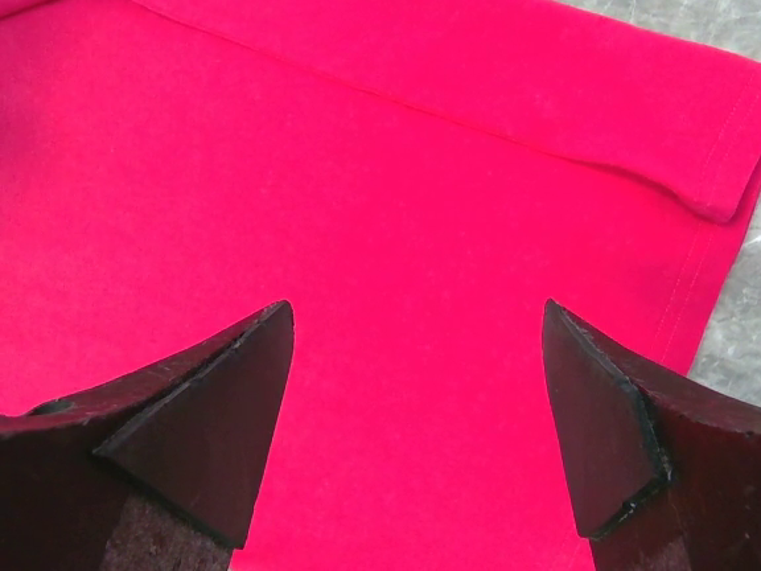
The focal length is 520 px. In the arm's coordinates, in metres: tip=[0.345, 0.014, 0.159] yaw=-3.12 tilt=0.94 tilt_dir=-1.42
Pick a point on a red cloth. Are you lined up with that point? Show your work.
Red cloth: pixel (403, 147)
Going straight down, the gripper lands at: (471, 297)
Error right in the image ≈ -0.038 m
Error up in the image ≈ 0.086 m
Image right, in the arm's axes = (cos(yaw), sin(yaw)) = (cos(-3.12), sin(-3.12)) = (-1.000, -0.022)
Image up, in the arm's axes = (-sin(yaw), cos(yaw)) = (0.022, -1.000)
Move = error right × image right + error up × image up = -0.038 × (-1.000, -0.022) + 0.086 × (0.022, -1.000) = (0.040, -0.085) m
Goal = tip + move = (0.345, 0.014) + (0.040, -0.085) = (0.385, -0.071) m
Distance to move = √(0.040² + (-0.085)²) = 0.094 m
Lined up (within 0.02 m)? 0.094 ≥ 0.02, so no
